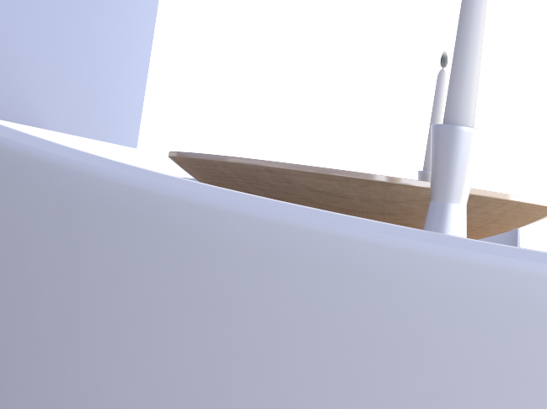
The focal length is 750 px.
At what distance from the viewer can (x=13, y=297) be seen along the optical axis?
0.20 meters

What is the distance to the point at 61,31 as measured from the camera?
2.78 meters

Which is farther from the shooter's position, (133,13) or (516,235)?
(133,13)

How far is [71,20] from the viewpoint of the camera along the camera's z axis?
112 inches

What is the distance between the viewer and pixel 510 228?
84 cm

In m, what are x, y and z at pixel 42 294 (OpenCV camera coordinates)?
(-0.06, 0.02, 0.19)

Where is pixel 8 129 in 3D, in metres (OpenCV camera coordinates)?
(-0.07, -0.02, 0.20)

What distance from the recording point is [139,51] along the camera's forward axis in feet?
11.6

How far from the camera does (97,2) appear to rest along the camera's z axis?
9.91 ft

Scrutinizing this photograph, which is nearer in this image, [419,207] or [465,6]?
[465,6]

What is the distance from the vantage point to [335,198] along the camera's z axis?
748 millimetres

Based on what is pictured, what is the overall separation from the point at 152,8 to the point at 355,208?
307 cm

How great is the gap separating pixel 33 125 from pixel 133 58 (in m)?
0.90

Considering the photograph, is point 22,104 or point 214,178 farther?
point 22,104

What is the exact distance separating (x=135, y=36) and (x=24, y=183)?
3.40 meters

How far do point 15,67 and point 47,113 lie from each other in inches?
11.3

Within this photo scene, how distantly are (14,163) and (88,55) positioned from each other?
297 cm

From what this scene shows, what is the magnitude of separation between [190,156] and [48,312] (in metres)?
0.63

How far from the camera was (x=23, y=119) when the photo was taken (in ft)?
8.59

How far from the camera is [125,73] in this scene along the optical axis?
134 inches

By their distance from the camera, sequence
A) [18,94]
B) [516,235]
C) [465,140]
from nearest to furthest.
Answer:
[465,140]
[516,235]
[18,94]

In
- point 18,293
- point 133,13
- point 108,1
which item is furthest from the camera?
point 133,13

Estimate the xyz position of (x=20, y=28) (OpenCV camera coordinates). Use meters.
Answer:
(-0.83, -0.58, 2.51)
